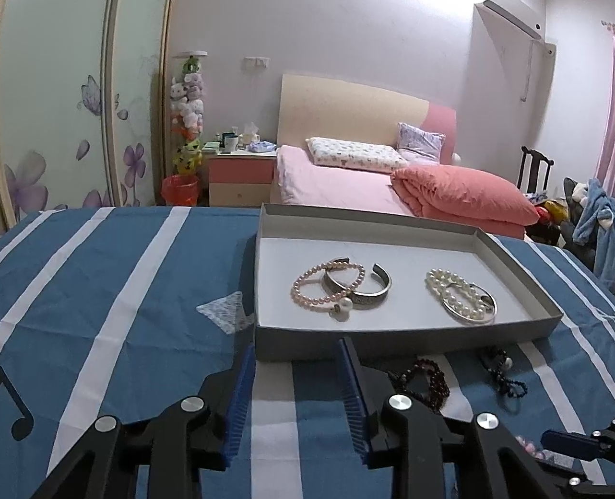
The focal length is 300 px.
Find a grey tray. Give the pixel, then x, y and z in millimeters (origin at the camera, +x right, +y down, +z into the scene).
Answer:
(398, 333), at (64, 57, 193)

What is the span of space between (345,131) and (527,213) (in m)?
1.414

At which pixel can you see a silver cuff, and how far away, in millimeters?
(369, 288), 288 millimeters

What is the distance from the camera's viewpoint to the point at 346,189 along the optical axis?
4.916ft

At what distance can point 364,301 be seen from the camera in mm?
264

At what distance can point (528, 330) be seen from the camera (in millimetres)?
225

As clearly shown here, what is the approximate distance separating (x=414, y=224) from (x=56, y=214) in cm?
56.0

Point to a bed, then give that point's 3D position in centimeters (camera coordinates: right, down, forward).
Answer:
[369,186], at (34.3, -35.0, 159.3)

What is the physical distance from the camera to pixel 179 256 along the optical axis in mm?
298

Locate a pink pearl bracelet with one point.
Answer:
(311, 288)

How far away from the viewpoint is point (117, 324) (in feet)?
0.657

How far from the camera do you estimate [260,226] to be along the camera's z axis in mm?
318

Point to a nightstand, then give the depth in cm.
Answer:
(239, 172), 189.9 cm

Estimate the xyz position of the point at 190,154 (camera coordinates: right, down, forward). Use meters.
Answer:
(-0.797, -0.670, 1.868)

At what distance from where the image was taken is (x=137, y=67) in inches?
51.17

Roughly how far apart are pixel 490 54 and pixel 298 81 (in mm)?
1863

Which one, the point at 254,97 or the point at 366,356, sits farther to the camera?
the point at 254,97

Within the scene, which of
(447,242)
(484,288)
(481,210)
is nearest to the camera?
(484,288)

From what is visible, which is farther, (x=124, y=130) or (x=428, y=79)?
(x=428, y=79)

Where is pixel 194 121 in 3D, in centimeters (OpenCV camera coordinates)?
(-76.5, -89.5, 180.0)

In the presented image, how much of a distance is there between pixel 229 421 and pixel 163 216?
0.364m

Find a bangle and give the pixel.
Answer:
[460, 292]

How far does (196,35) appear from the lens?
163.1cm
